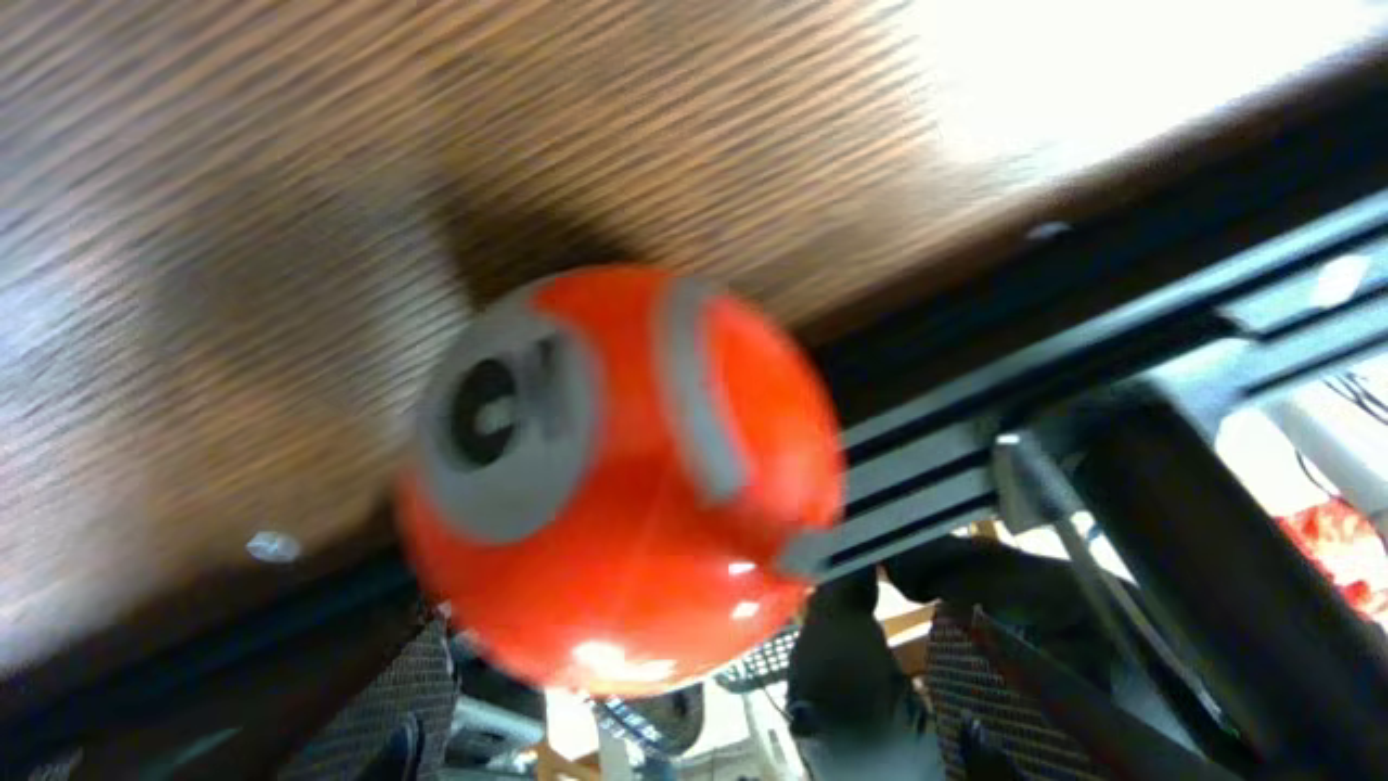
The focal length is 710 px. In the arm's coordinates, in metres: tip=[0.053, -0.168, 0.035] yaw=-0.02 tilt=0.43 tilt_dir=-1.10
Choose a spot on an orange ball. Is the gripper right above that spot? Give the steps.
Orange ball: pixel (623, 469)
Where the gripper would land: (637, 375)
Error right in the picture ≈ -0.007 m
Error up in the picture ≈ 0.033 m, ignoring height (the point only appears below the landing spot because of the viewpoint)
Picture right, in the arm's axes = (cos(yaw), sin(yaw)) = (cos(-0.02), sin(-0.02)) = (1.000, -0.020)
Picture up, in the arm's axes = (-sin(yaw), cos(yaw)) = (0.020, 1.000)
Move = error right × picture right + error up × picture up = -0.007 × (1.000, -0.020) + 0.033 × (0.020, 1.000) = (-0.006, 0.033) m
Goal = tip + move = (0.053, -0.168) + (-0.006, 0.033) = (0.047, -0.135) m
Distance to move = √((-0.006)² + 0.033²) = 0.034 m
Lined up (within 0.02 m)? 0.034 ≥ 0.02, so no
